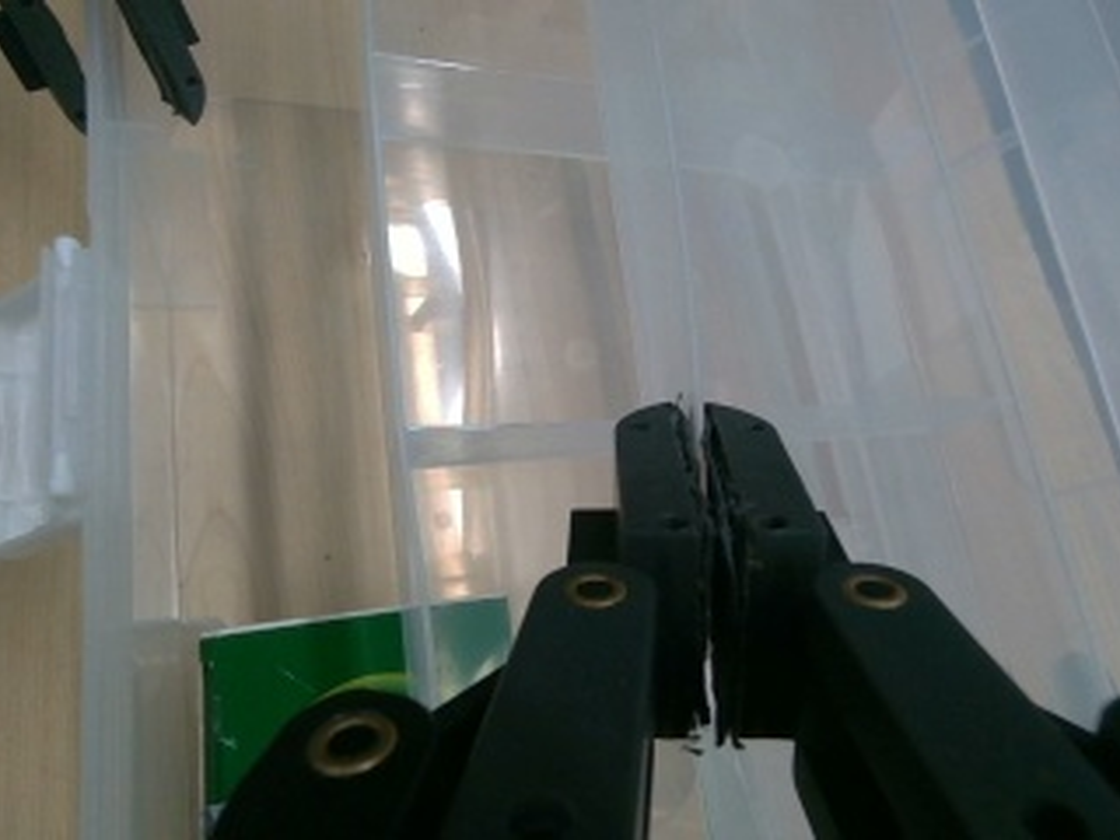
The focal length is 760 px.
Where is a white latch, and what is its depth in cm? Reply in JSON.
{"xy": [22, 428], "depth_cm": 19.5}
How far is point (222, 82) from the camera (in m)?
0.311
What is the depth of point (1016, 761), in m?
0.051
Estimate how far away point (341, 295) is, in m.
0.302
